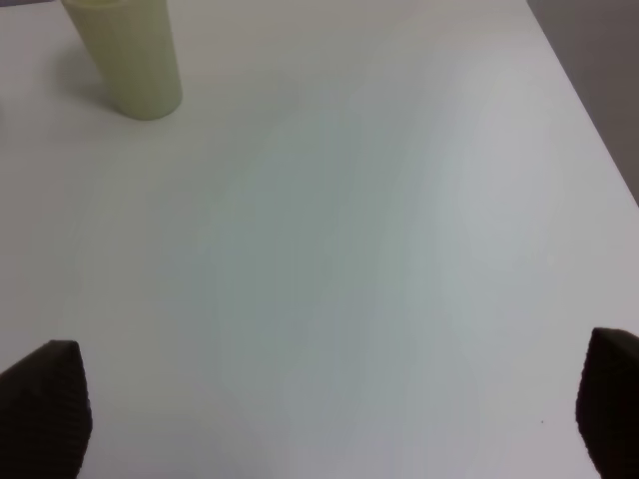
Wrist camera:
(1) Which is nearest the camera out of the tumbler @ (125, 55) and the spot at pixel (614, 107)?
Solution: the tumbler @ (125, 55)
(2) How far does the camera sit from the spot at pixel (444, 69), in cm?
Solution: 55.2 cm
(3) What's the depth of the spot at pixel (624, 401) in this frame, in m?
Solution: 0.107 m
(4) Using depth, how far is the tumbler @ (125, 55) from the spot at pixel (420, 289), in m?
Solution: 0.266 m
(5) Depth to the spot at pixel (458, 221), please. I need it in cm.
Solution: 44.2 cm
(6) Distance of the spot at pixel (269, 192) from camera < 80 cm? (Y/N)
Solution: Y
